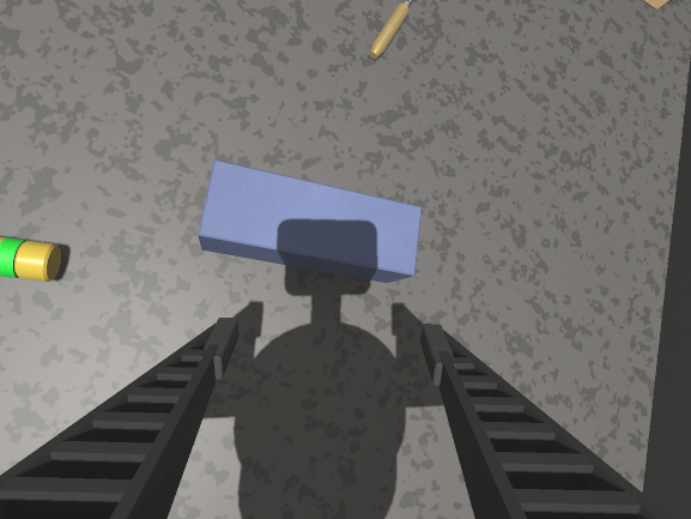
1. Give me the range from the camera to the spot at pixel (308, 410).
The spot at pixel (308, 410) sits about 212 millimeters away.
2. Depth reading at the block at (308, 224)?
The block at (308, 224) sits about 188 millimeters away.
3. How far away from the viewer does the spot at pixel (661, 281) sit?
288 millimeters, roughly.
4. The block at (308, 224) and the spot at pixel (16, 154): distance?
~138 millimeters
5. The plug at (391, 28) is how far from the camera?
Depth: 250 millimeters.
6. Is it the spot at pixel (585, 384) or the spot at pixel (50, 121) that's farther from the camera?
Looks like the spot at pixel (585, 384).
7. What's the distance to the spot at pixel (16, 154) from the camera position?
I'd estimate 194 millimeters.
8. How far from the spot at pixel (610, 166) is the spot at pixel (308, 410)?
Around 254 millimeters, point to point.
